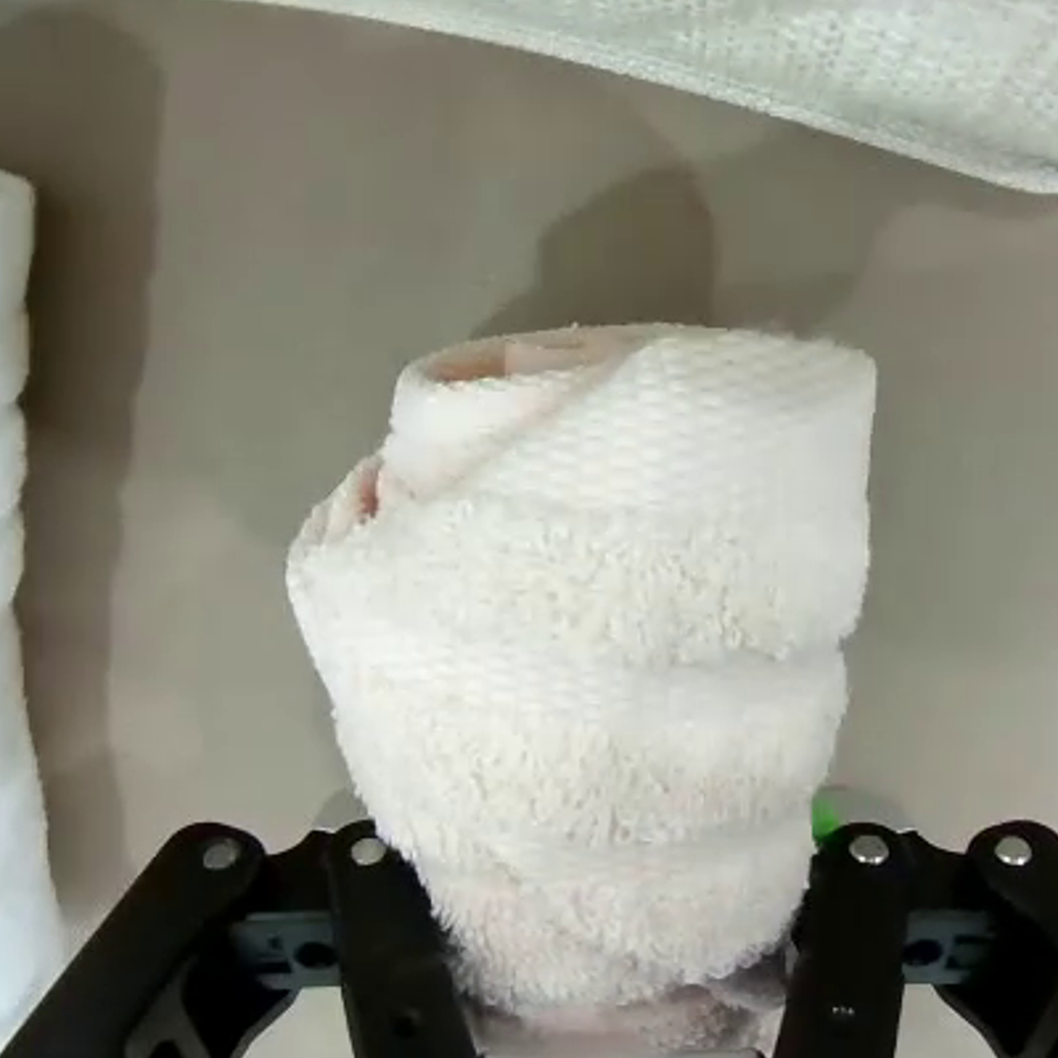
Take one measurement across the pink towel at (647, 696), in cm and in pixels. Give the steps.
Physical span ≈ 5.9 cm
Edge pixels: (325, 685), (845, 704)
Span in the image = √((845 - 325)² + (704 - 685)²) = 520 px
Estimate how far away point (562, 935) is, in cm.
9.5
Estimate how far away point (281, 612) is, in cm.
17.7
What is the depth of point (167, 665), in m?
0.184
